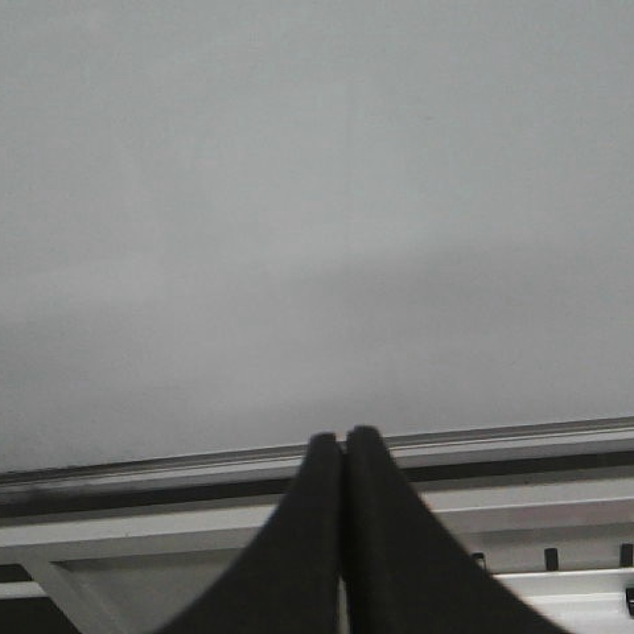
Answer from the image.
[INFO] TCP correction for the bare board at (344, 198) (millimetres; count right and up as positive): [+0, +24]
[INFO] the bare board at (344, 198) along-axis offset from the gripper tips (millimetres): 135
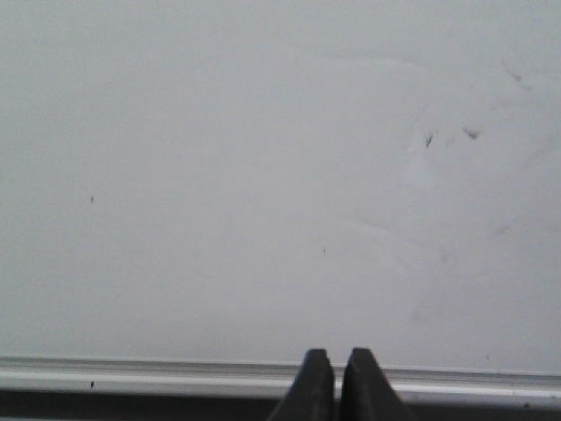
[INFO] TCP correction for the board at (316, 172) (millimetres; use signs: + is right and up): [-8, +17]
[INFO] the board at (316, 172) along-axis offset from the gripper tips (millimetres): 127
